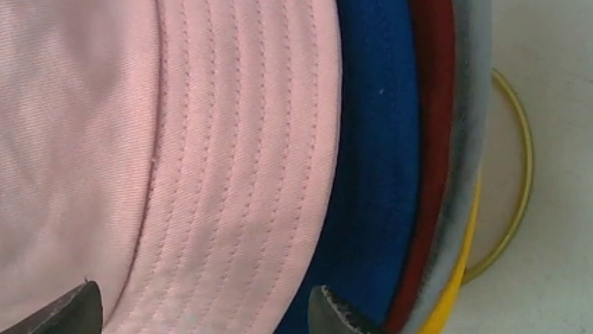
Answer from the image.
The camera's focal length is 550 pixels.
Input: Which way to the blue brim located at (x=368, y=227) from the tool tip, left or right?
Output: Right
Input: How far in the gripper's pointing direction does the blue brim located at (x=368, y=227) lie beyond the fingertips (cm)?
Output: 3.4 cm
